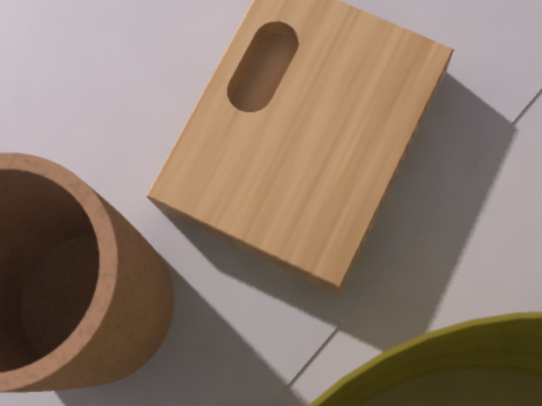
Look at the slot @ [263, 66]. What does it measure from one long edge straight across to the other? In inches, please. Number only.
0.6
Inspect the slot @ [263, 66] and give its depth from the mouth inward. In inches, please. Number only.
0.4
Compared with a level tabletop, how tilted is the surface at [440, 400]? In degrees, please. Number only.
0
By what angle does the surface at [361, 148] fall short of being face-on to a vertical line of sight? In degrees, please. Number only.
0
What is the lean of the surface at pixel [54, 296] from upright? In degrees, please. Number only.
90
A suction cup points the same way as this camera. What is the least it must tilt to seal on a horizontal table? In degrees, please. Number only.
15
